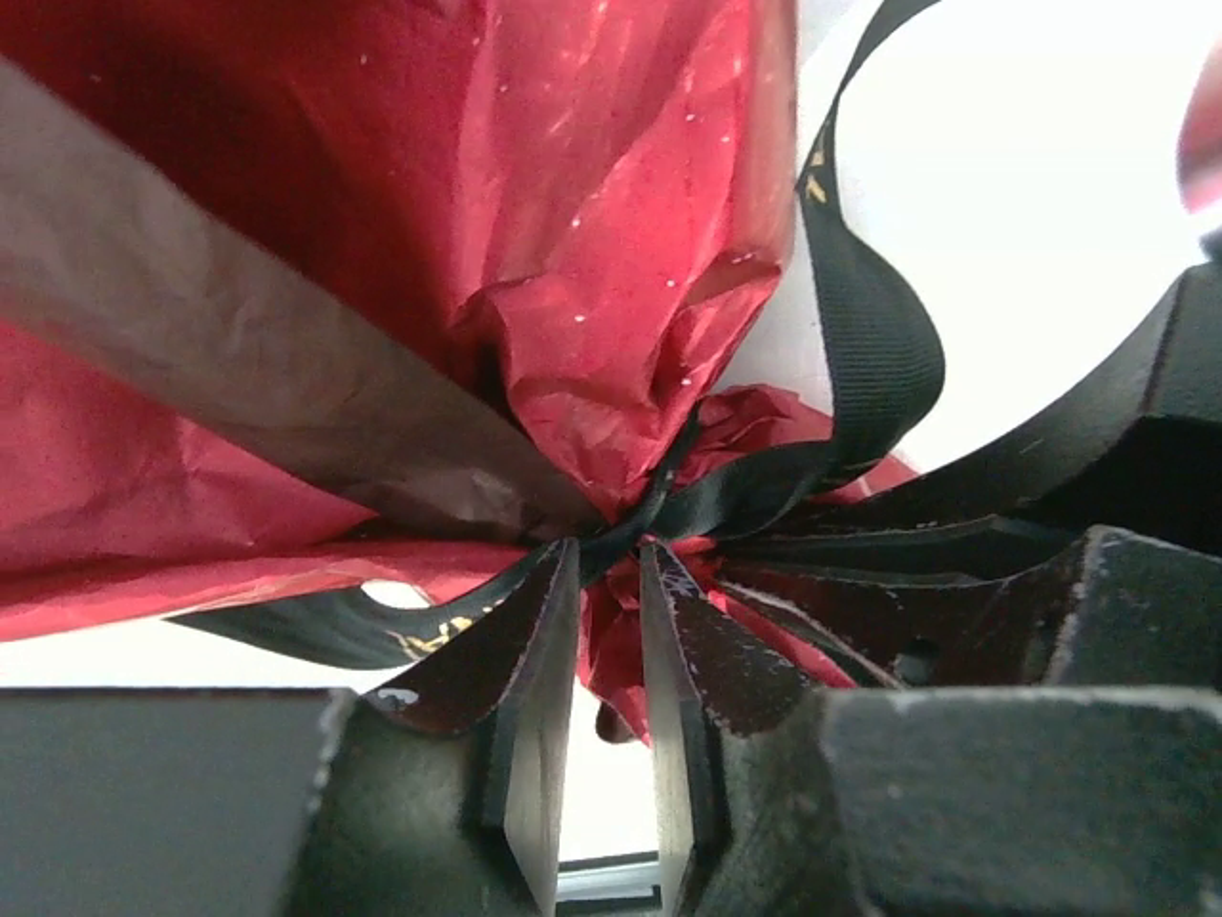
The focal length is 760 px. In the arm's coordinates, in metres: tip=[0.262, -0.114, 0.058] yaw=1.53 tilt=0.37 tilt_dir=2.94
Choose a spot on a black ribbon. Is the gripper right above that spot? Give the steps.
Black ribbon: at (298, 631)
Spot straight below the gripper: (589, 513)
Gap right in the image ≈ -0.069 m
Gap up in the image ≈ -0.034 m
Image right, in the arm's axes = (cos(yaw), sin(yaw)) = (cos(1.53), sin(1.53)) = (0.041, 0.999)
Image up, in the arm's axes = (-sin(yaw), cos(yaw)) = (-0.999, 0.041)
Move = gap right × image right + gap up × image up = -0.069 × (0.041, 0.999) + (-0.034) × (-0.999, 0.041) = (0.031, -0.070) m
Target = tip + move = (0.262, -0.114) + (0.031, -0.070) = (0.293, -0.184) m
Distance to move = √(0.031² + (-0.070)²) = 0.077 m
Lined up (within 0.02 m)? 0.077 ≥ 0.02, so no
